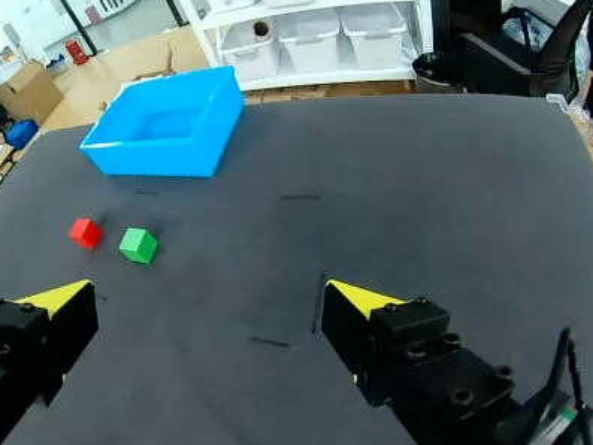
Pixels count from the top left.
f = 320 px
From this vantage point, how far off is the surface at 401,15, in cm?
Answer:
122.0
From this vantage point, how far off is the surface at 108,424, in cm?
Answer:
23.0
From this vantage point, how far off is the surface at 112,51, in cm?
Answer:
287.1
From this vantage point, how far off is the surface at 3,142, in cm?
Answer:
216.5
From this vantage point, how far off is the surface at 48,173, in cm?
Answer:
50.2
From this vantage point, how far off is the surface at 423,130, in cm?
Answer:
36.6
